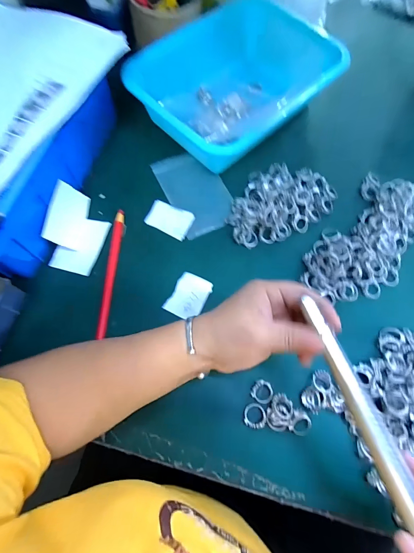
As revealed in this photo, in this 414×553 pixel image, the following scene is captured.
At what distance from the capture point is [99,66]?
12.15 inches

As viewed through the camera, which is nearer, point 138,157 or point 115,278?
point 115,278

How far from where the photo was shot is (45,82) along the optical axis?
301mm

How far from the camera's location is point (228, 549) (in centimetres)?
21.9

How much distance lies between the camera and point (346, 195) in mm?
406

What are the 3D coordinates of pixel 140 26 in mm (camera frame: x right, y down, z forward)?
(-94, -352, 417)

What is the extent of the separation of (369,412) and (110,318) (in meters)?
0.265

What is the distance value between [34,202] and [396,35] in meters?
0.696

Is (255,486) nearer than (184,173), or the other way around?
(255,486)

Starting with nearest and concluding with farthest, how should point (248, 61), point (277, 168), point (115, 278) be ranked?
point (115, 278) < point (277, 168) < point (248, 61)

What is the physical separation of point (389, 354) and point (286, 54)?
449mm

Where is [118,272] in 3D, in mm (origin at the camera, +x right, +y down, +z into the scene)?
(-105, -4, 354)

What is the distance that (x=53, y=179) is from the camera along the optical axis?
0.331 meters

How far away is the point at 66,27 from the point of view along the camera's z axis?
1.040 feet

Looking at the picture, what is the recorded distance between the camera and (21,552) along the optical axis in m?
0.142

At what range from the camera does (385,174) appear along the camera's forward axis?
0.416m

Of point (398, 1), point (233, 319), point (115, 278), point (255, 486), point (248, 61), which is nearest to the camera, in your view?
point (233, 319)

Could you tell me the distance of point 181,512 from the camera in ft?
0.721

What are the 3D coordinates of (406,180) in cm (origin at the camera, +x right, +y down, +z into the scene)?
(27.3, -13.2, 40.6)

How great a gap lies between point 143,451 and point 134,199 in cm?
29.1

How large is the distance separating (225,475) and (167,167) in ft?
1.214

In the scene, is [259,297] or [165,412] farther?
[165,412]

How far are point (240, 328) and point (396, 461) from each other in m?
0.145
